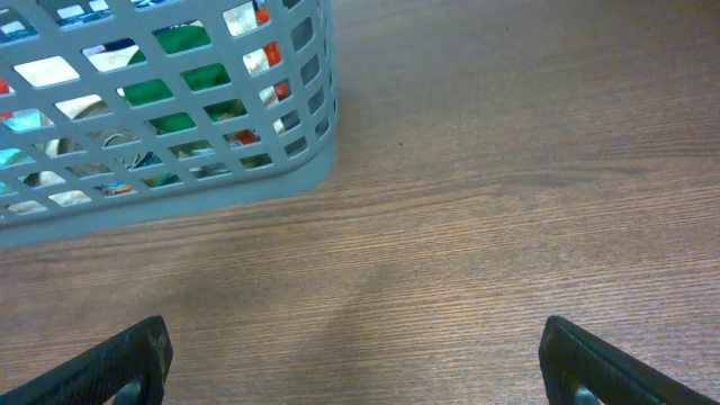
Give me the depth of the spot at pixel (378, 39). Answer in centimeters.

42.9

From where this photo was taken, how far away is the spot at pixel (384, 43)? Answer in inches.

16.5

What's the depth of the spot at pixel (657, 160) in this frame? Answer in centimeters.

25.2

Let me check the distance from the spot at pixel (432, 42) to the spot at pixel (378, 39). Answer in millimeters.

65

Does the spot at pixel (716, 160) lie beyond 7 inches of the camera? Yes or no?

Yes.

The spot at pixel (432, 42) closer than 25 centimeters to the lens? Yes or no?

No.

